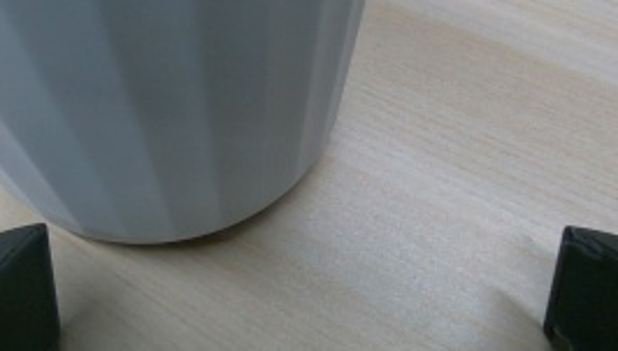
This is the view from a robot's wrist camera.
Which is nearer to us in this shot, point (493, 203) or point (82, 147)?
point (82, 147)

Is point (10, 270) out past 4 cm from the camera? Write 1 for yes and 0 for no.
1

Point (572, 19) vs point (91, 340): how much deeper into the scene is the first?
approximately 5.7 cm

Compute the depth of point (505, 117) in camera coordinates.
approximately 13.3 cm

Camera distance of point (368, 3)?
approximately 15.1 cm

Point (10, 270) is how far from point (91, 340)?
approximately 3.7 cm

